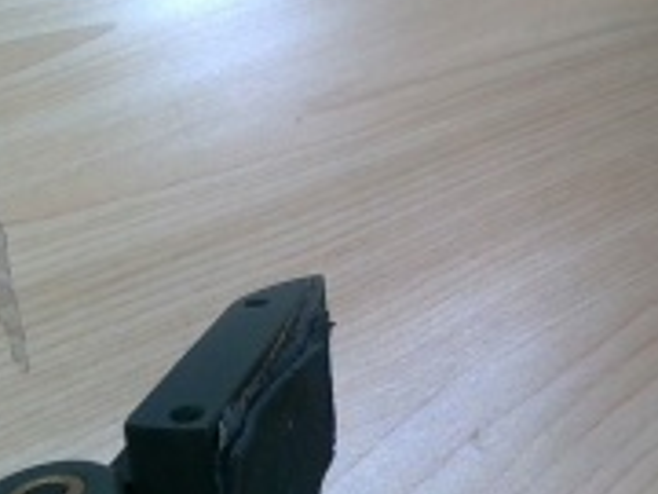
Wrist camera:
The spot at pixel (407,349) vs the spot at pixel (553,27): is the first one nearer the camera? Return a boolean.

true

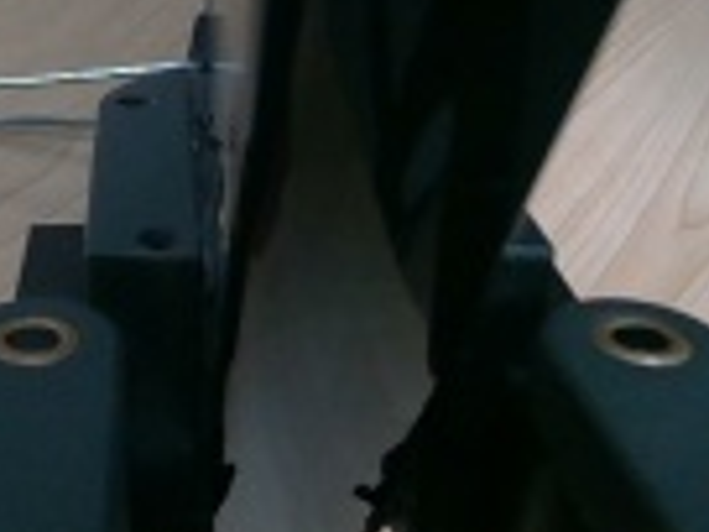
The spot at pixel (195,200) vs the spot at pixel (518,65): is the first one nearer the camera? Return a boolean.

false

